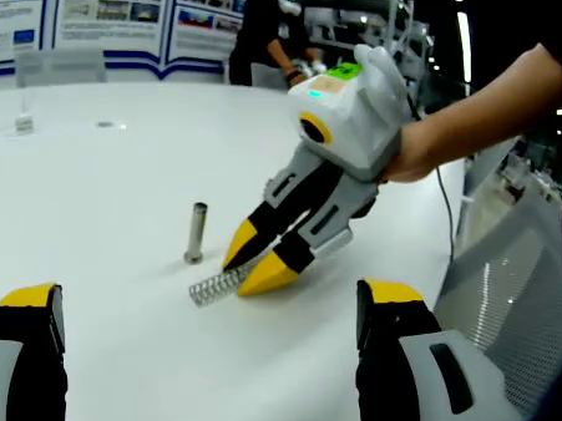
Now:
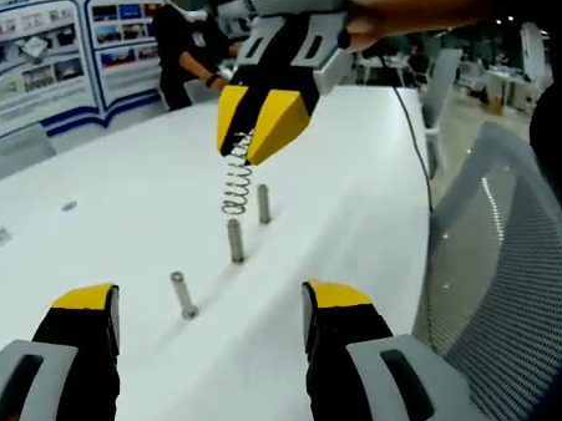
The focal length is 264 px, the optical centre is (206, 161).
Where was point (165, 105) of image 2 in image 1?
[226, 78]
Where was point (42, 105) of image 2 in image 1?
[108, 36]
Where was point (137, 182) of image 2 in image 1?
[180, 128]
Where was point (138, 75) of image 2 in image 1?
[209, 42]
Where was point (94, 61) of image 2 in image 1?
[171, 14]
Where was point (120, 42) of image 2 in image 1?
[203, 6]
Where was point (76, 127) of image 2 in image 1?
[132, 69]
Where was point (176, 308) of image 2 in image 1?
[180, 248]
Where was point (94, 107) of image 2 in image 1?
[156, 56]
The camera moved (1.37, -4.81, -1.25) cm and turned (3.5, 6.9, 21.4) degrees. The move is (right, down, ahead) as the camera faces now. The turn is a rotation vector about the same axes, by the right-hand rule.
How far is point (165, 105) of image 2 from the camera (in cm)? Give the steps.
In image 1: (226, 78)
Lens distortion: small
Corrected for the turn = (226, 78) rotated by (-3.5, -6.9, -21.4) degrees = (166, 99)
Shift in y = 99 - 105 = -6 px, too small to triangulate
Depth by eye ~ 277.3 cm
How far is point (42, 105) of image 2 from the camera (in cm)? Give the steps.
In image 1: (108, 36)
Lens distortion: too large to triangulate
Depth by eye ~ 185.8 cm
